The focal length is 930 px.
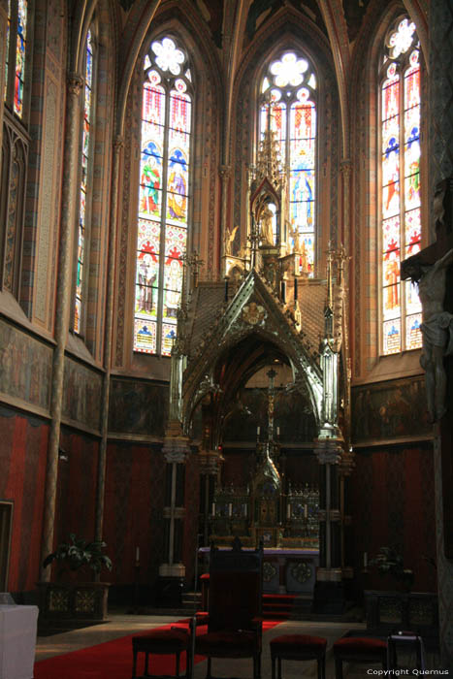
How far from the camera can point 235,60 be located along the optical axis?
974 inches

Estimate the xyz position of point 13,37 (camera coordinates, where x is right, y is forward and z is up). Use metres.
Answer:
(-4.20, 18.25, 5.95)

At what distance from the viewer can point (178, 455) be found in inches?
765

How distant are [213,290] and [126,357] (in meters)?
2.92

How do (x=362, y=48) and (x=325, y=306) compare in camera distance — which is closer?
(x=325, y=306)

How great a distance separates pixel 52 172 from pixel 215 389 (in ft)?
18.6

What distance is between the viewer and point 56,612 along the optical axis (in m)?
16.3

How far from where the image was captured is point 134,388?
2233 centimetres

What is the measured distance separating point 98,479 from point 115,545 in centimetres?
160

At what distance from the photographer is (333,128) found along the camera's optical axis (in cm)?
2453

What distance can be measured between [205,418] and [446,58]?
510 inches

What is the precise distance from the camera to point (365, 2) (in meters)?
23.8

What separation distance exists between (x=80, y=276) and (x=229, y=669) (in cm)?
1216

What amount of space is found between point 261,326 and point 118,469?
5.22 m

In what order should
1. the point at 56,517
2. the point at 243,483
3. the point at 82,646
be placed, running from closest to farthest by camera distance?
the point at 82,646, the point at 56,517, the point at 243,483

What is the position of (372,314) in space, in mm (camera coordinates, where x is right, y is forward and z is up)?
(3561, 22688, 605)

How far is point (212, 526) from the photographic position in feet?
66.3

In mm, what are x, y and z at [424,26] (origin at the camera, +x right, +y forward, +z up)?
(4533, 21234, 7167)

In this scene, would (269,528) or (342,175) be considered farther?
(342,175)

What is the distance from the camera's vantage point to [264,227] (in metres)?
21.5

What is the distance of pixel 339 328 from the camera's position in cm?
2000

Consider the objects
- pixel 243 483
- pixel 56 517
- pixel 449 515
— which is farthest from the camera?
pixel 243 483
